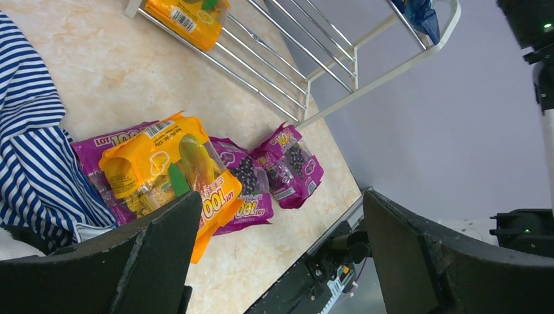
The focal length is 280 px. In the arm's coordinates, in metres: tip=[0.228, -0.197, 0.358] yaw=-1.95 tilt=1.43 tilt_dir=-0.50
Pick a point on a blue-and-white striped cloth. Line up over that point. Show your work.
Blue-and-white striped cloth: pixel (51, 202)
Going straight down, the gripper lands at: (117, 268)
Error right in the image ≈ -0.096 m
Error up in the image ≈ 0.058 m
Image right, in the arm's axes = (cos(yaw), sin(yaw)) = (cos(-1.95), sin(-1.95)) = (-0.370, -0.929)
Image up, in the arm's axes = (-sin(yaw), cos(yaw)) = (0.929, -0.370)
Move = error right * image right + error up * image up = -0.096 * (-0.370, -0.929) + 0.058 * (0.929, -0.370) = (0.089, 0.068) m
New position = tip + move = (0.228, -0.197) + (0.089, 0.068) = (0.317, -0.129) m
Distance to move = sqrt(0.089^2 + 0.068^2) = 0.112 m
Lined up to begin with (within 0.02 m)? 0.112 >= 0.02, so no
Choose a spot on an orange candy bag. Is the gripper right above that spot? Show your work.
Orange candy bag: pixel (164, 163)
Going straight down, the gripper lands at: (117, 268)
Error right in the image ≈ -0.002 m
Error up in the image ≈ 0.112 m
Image right, in the arm's axes = (cos(yaw), sin(yaw)) = (cos(-1.95), sin(-1.95)) = (-0.370, -0.929)
Image up, in the arm's axes = (-sin(yaw), cos(yaw)) = (0.929, -0.370)
Move = error right * image right + error up * image up = -0.002 * (-0.370, -0.929) + 0.112 * (0.929, -0.370) = (0.105, -0.040) m
New position = tip + move = (0.228, -0.197) + (0.105, -0.040) = (0.333, -0.237) m
Distance to move = sqrt(0.105^2 + (-0.040)^2) = 0.112 m
Lined up (within 0.02 m)? 0.112 >= 0.02, so no
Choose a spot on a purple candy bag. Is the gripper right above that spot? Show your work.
Purple candy bag: pixel (281, 154)
Going straight down, the gripper lands at: (117, 268)
Error right in the image ≈ 0.232 m
Error up in the image ≈ 0.236 m
Image right, in the arm's axes = (cos(yaw), sin(yaw)) = (cos(-1.95), sin(-1.95)) = (-0.370, -0.929)
Image up, in the arm's axes = (-sin(yaw), cos(yaw)) = (0.929, -0.370)
Move = error right * image right + error up * image up = 0.232 * (-0.370, -0.929) + 0.236 * (0.929, -0.370) = (0.133, -0.303) m
New position = tip + move = (0.228, -0.197) + (0.133, -0.303) = (0.361, -0.500) m
Distance to move = sqrt(0.133^2 + (-0.303)^2) = 0.331 m
Lined up (within 0.02 m)? 0.331 >= 0.02, so no
